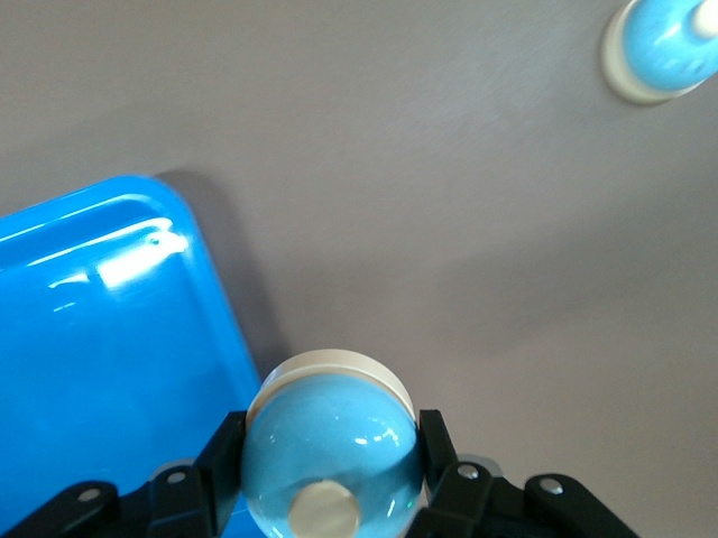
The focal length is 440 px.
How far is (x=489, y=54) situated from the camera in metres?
0.261

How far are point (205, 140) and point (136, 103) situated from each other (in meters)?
0.048

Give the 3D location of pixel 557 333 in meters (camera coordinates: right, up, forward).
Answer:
(0.130, -0.042, 0.288)

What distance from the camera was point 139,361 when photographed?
0.950 ft

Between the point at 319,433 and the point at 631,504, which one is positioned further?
the point at 631,504

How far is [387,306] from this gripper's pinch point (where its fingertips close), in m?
0.130

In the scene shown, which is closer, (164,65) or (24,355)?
(164,65)

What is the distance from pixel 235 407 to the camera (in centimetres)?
29.4

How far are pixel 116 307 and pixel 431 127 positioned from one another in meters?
0.234

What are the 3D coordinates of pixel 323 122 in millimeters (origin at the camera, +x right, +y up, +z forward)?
(-23, 91, 268)

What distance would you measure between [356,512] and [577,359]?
0.753 ft

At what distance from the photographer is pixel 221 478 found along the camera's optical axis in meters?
0.123

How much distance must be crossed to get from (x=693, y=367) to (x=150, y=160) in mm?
383

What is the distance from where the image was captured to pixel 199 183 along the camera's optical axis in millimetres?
273

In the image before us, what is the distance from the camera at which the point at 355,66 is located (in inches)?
10.34

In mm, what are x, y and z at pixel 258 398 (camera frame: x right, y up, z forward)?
(-34, -42, 142)

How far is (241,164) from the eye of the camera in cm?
27.1

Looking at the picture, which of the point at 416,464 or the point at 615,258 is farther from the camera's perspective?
the point at 615,258

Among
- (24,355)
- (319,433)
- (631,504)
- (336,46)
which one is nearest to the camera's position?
(319,433)

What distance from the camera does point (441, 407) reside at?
297mm

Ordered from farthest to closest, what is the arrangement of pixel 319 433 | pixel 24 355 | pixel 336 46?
1. pixel 24 355
2. pixel 336 46
3. pixel 319 433

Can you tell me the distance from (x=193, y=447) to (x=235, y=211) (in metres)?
0.167

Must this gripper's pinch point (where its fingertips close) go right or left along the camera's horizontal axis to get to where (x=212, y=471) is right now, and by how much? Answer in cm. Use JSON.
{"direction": "left", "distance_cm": 3.0}

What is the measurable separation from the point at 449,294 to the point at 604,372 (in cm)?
12.0

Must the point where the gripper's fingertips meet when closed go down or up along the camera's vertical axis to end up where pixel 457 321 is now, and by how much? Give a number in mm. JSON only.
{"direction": "up", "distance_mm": 26}

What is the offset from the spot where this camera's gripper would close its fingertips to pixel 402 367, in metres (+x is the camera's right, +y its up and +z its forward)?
(0.038, -0.005, 0.129)

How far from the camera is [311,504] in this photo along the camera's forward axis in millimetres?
115
